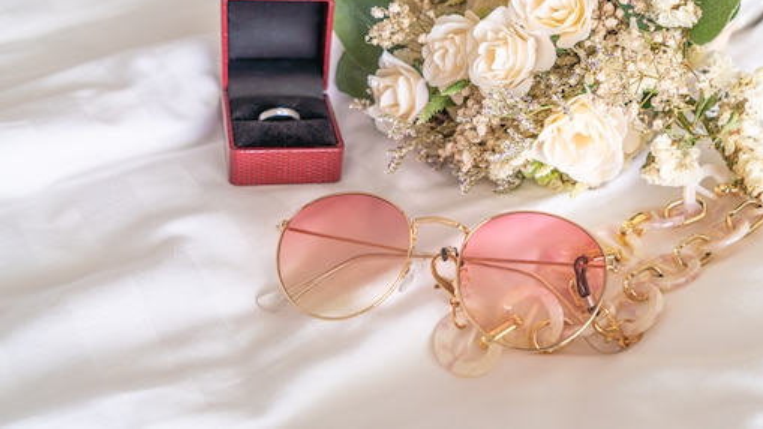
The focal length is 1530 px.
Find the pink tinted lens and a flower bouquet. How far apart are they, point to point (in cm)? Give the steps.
Pink tinted lens: pixel (531, 279), depth ≈ 61.5 cm
Flower bouquet: pixel (573, 41), depth ≈ 62.6 cm
Offset across the image ≈ 9.8 cm
Depth offset = 62.6 - 61.5 = 1.1 cm
Total distance = √(offset across the image² + depth offset²) = √(9.8² + 1.1²) = 9.9 cm
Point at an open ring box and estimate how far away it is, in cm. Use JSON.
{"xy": [278, 78], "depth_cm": 70.5}
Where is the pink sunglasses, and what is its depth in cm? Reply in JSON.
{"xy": [484, 290], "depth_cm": 61.1}
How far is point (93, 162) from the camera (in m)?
0.664
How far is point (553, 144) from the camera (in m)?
0.629
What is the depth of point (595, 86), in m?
0.637
